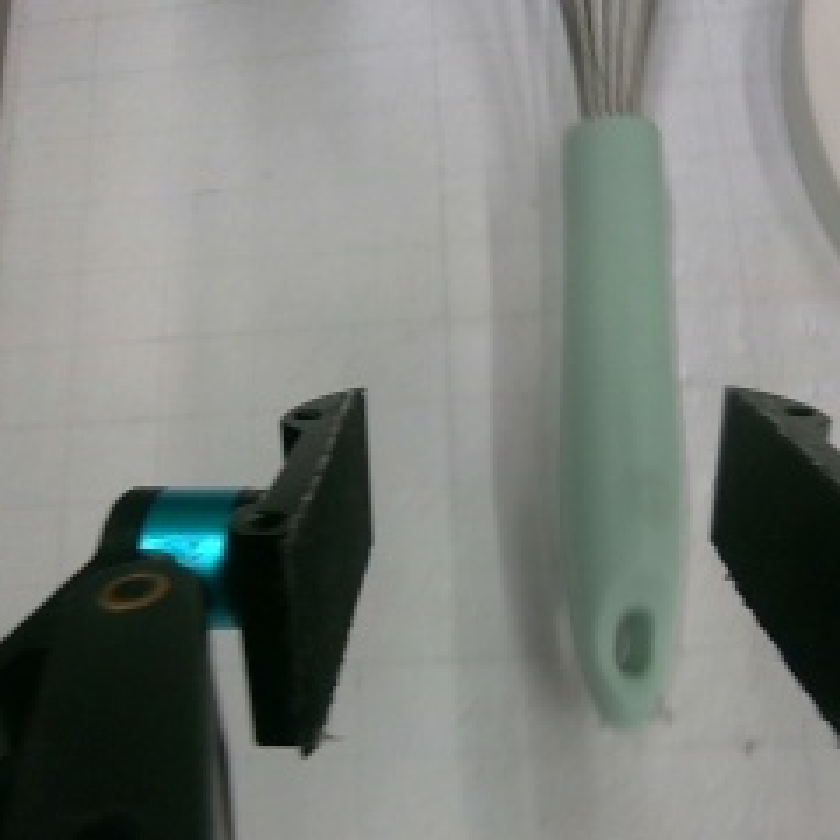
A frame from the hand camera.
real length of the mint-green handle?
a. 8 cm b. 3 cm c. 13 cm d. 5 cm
c. 13 cm
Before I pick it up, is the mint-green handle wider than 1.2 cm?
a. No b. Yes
b. Yes
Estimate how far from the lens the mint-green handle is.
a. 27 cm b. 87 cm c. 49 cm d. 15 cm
d. 15 cm
